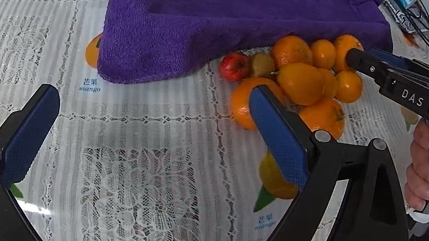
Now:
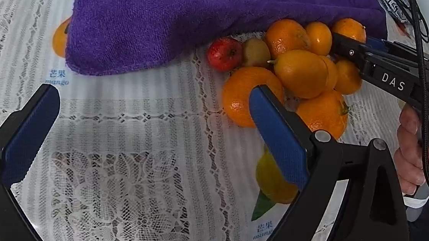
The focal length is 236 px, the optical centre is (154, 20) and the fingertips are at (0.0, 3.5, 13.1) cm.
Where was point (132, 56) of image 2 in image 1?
[155, 68]
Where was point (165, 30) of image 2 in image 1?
[183, 46]
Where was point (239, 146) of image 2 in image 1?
[245, 145]
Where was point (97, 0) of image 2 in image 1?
[126, 20]
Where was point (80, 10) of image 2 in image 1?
[111, 28]
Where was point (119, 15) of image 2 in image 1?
[144, 33]
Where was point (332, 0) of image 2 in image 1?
[337, 15]
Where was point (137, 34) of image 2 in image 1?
[159, 49]
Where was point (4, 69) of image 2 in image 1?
[42, 77]
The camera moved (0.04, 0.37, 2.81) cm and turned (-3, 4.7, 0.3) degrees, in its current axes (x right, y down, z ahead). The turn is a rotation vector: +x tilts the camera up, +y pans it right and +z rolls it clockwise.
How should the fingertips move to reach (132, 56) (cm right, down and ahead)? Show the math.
Same point in image 1: (155, 68)
Lens distortion: small
Without the rotation = (155, 68) rotated by (3, -4.7, -0.3) degrees = (136, 55)
Shift in x = 136 - 132 = 4 px, too small to triangulate
Depth ≈ 14.8 cm
Right of the camera = (x - centre x) × depth / focal length = (132 - 154) × 14.8 / 236 = -1.4 cm
Down from the camera = (y - centre y) × depth / focal length = (56 - 20) × 14.8 / 236 = 2.3 cm
From the fingertips = (right, down, depth) - fingertips = (-1.4, 2.3, 14.8) - (0.0, 3.5, 13.1) = (-1.4, -1.2, 1.7) cm
Would the fingertips close on that exact spot? no
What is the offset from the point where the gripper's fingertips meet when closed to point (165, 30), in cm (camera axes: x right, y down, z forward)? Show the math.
Same point in image 1: (183, 46)
Lens distortion: small
Without the rotation = (183, 46) rotated by (3, -4.7, -0.3) degrees = (164, 33)
Shift in y = 33 - 30 = 3 px, too small to triangulate
Depth ≈ 14.2 cm
Right of the camera = (x - centre x) × depth / focal length = (165 - 154) × 14.2 / 236 = 0.7 cm
Down from the camera = (y - centre y) × depth / focal length = (30 - 20) × 14.2 / 236 = 0.6 cm
From the fingertips = (right, down, depth) - fingertips = (0.7, 0.6, 14.2) - (0.0, 3.5, 13.1) = (0.7, -2.9, 1.1) cm
Would the fingertips close on that exact spot? no
